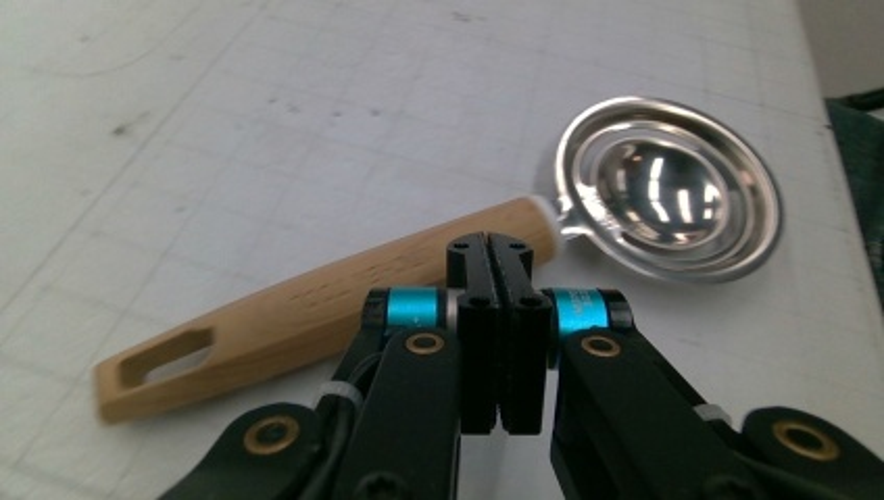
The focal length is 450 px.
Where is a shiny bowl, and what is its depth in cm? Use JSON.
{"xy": [668, 190], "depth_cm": 15.6}
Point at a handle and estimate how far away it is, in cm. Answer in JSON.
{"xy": [303, 313], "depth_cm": 11.0}
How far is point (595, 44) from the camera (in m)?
0.204
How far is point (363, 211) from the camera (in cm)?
14.6
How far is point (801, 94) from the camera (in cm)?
19.7
